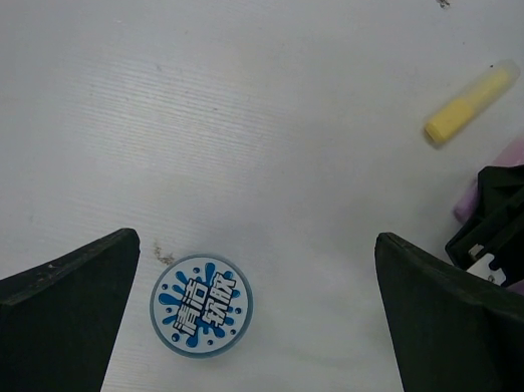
How far forward of the tool tip is the yellow marker, along the tool axis?
A. 45.6 cm
B. 11.5 cm
C. 90.8 cm
D. 22.9 cm
D
Is the yellow marker left or right of the gripper, and by how much?
A. 21.5 cm to the right
B. 21.5 cm to the left
A
